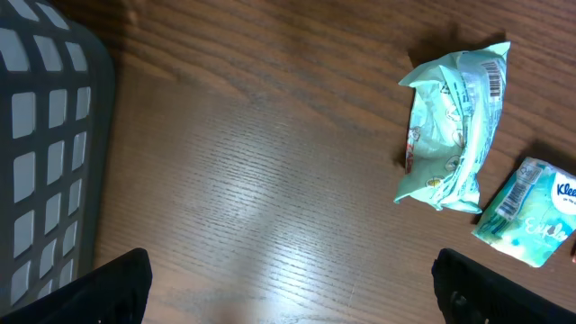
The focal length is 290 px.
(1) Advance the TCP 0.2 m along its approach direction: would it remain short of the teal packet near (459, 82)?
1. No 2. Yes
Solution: 1. No
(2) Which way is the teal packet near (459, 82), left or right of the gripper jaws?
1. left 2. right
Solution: 2. right
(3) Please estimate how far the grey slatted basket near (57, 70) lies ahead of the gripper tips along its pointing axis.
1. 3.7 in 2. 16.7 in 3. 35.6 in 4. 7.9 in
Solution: 1. 3.7 in
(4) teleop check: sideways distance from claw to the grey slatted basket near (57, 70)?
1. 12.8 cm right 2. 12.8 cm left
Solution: 2. 12.8 cm left
